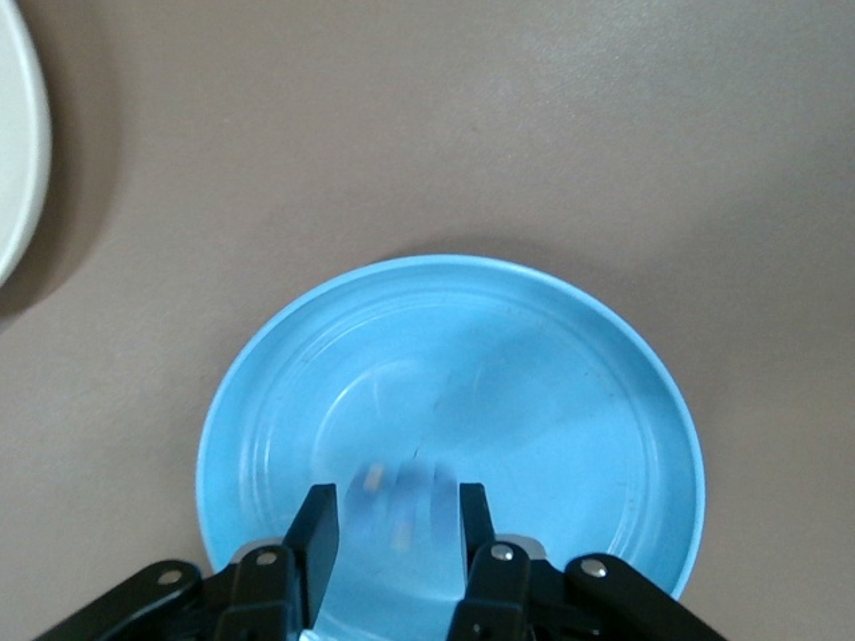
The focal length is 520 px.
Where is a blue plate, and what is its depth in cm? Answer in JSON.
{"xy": [420, 374], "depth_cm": 21.6}
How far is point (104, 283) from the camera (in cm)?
22.1
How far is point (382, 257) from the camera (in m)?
0.214
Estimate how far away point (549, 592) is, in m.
0.108
